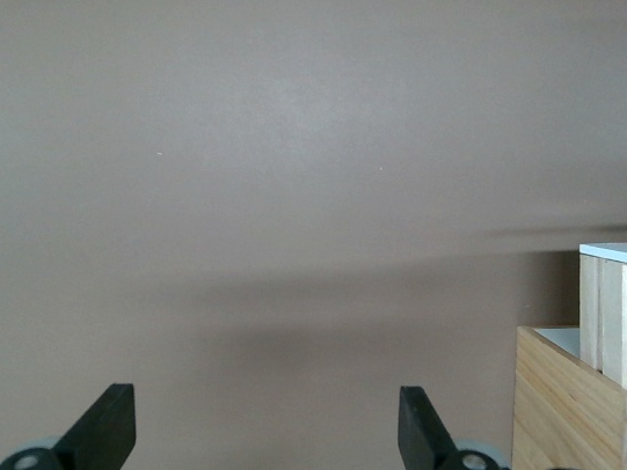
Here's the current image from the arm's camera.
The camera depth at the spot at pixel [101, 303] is 56.8 cm.
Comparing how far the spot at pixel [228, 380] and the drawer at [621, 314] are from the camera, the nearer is the drawer at [621, 314].
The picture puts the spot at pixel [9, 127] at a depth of 53.2 cm.
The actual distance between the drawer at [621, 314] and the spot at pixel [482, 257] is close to 18.8 cm.
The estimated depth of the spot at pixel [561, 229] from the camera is 57.6 cm.
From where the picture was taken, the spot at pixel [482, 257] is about 58.0 cm away.
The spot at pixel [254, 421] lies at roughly 59.9 cm from the camera.
